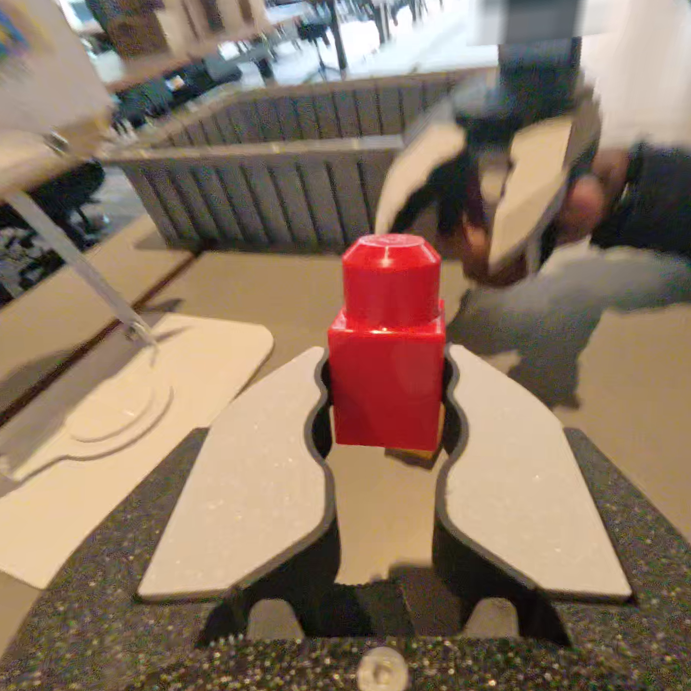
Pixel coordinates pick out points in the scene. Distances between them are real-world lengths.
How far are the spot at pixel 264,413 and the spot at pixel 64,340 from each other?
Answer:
41.3 centimeters
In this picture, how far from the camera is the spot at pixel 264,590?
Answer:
6.4 centimeters
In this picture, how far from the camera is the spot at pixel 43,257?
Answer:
210.3 centimeters
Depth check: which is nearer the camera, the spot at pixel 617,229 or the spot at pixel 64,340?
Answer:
the spot at pixel 617,229
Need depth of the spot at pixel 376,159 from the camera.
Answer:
39.4 centimeters
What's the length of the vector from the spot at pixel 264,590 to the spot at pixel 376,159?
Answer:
38.8 centimeters
